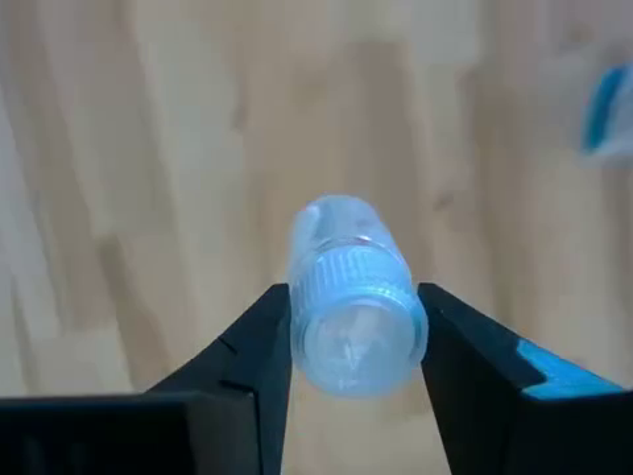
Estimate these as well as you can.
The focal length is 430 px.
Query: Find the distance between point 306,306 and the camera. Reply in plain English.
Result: Approximately 3.6 in.
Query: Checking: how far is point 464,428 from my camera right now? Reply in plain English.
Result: Approximately 3.1 in.
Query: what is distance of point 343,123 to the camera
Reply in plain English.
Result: Looks like 9.1 in.
